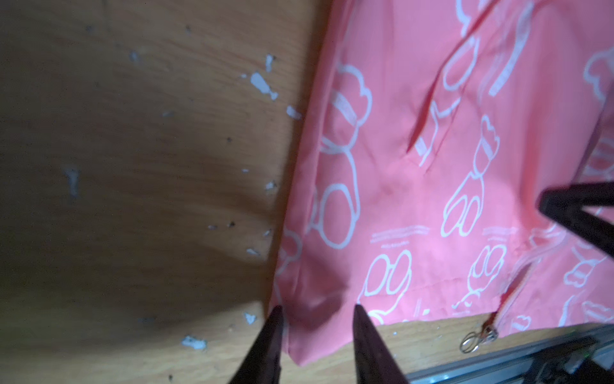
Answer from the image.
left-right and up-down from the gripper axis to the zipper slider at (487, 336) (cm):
right by 17.0 and down by 12.1
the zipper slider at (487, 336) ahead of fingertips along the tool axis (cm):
6.2
